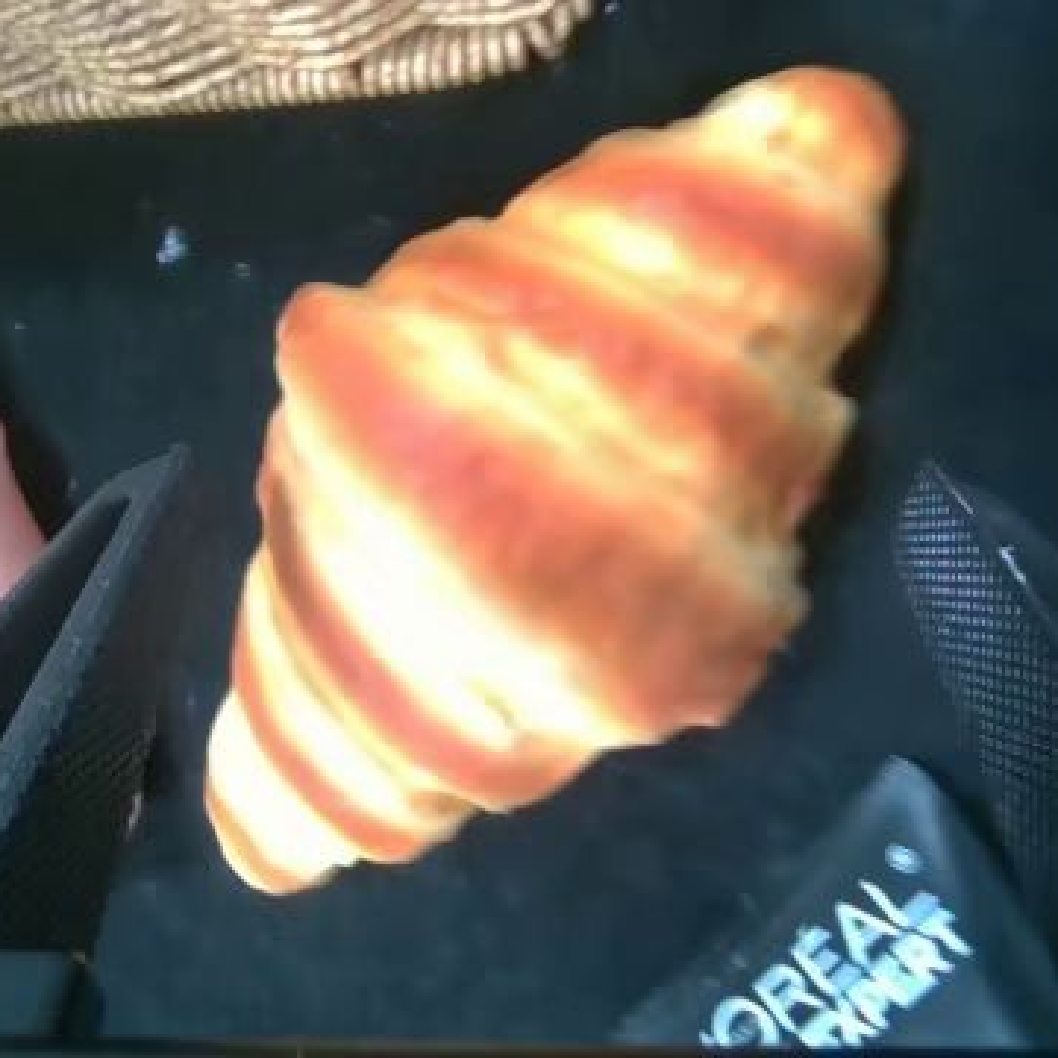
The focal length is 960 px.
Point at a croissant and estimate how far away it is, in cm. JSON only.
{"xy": [545, 468], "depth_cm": 11.2}
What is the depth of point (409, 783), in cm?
13.6
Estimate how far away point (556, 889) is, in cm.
17.4
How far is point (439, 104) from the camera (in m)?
0.15
